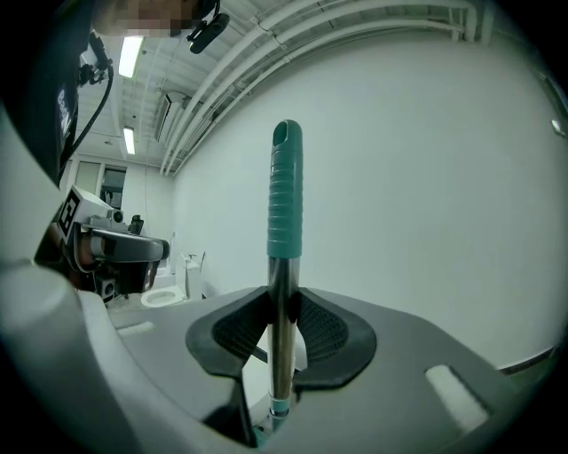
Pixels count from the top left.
**need distance the mop at (287,191) to the point at (349,248)
(a) 58.2 cm
(b) 14.3 cm
(c) 28.8 cm
(d) 7.1 cm**
a

**Could you estimate how far the mop at (287,191) is from the camera?
(a) 6.0 cm
(b) 3.7 cm
(c) 2.3 cm
(d) 9.6 cm**
d

**what depth is the point at (247,215) at
(a) 198.6 cm
(b) 103.2 cm**
b

**Can you tell how far the point at (339,274) is from the camera?
(a) 29.5 cm
(b) 119.1 cm
(c) 59.3 cm**
c

**How far is the point at (181,259) from where the picture was taken?
(a) 102.2 cm
(b) 179.5 cm**
a

**Range to the point at (311,252)?
(a) 69.0 cm
(b) 33.0 cm
(c) 144.7 cm**
a

**Give me the depth of the point at (219,107).
(a) 132.4 cm
(b) 76.8 cm**
a

**Taking depth into account, what's the distance between the point at (339,274) and the point at (201,136)?
(a) 474.0 cm
(b) 259.8 cm**
b

